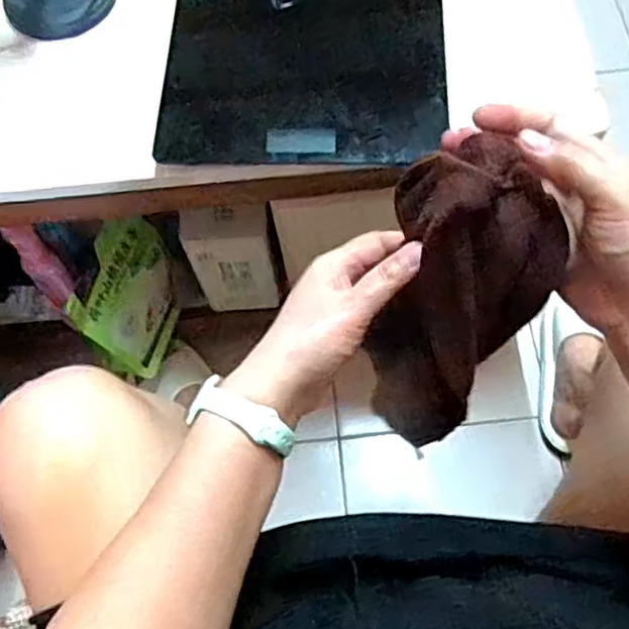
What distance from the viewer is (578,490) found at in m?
0.49

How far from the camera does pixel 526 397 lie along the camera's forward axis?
37.06 inches

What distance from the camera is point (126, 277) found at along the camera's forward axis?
0.79m

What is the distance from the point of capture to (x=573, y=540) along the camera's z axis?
453 mm

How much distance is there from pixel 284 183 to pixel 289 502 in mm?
449

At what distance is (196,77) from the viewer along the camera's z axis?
607 mm

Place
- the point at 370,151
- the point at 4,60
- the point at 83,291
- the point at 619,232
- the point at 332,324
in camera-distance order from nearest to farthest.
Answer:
the point at 619,232, the point at 332,324, the point at 370,151, the point at 4,60, the point at 83,291

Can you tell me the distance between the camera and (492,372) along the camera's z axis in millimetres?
971

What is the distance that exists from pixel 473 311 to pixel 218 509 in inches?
7.15

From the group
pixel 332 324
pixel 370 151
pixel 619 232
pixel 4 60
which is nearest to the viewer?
pixel 619 232

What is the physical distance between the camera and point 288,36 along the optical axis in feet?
2.04

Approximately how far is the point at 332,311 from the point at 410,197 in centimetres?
8.2

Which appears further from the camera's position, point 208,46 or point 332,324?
point 208,46

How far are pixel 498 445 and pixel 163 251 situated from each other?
0.53 meters

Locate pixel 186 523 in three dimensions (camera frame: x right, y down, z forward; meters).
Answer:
(-0.068, 0.111, 0.355)

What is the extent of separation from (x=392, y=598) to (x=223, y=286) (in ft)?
1.48

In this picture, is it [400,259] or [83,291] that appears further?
[83,291]

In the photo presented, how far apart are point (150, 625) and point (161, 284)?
563 mm

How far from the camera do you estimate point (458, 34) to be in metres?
0.67

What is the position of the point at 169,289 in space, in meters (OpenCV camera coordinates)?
(-0.186, -0.032, 0.861)

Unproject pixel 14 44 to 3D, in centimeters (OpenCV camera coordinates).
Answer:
(-29.7, -26.8, 67.4)

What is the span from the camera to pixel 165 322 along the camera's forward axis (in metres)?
0.87

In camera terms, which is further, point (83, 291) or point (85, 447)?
point (83, 291)
